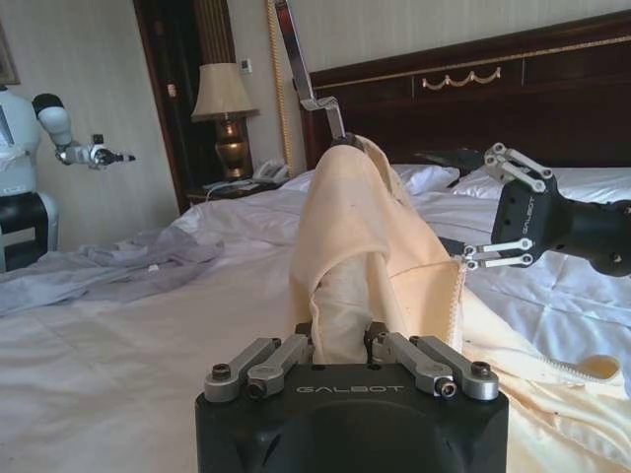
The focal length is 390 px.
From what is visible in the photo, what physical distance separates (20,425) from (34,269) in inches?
23.95

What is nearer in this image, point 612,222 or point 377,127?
point 612,222

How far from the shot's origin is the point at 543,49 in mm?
1466

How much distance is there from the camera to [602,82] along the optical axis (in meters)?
1.390

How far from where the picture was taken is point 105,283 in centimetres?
97.2

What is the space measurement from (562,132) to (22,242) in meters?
2.424

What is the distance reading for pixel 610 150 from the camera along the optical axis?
143.7 centimetres

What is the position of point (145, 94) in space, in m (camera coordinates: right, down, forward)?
(-1.488, -1.279, 3.338)

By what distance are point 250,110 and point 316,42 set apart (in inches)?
22.92

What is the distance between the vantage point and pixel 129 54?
3.200m

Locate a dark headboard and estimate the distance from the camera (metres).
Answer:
(473, 88), 1.673 metres

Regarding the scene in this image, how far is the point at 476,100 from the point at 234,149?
4.864ft

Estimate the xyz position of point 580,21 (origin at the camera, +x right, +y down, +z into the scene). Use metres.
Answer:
(0.936, -0.788, 1.376)

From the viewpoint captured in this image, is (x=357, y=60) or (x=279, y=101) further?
(x=279, y=101)

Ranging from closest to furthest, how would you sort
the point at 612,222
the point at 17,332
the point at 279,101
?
the point at 612,222, the point at 17,332, the point at 279,101

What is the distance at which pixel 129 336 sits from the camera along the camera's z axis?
764 mm

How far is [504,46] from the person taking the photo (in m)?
1.549

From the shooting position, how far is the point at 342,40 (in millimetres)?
2061
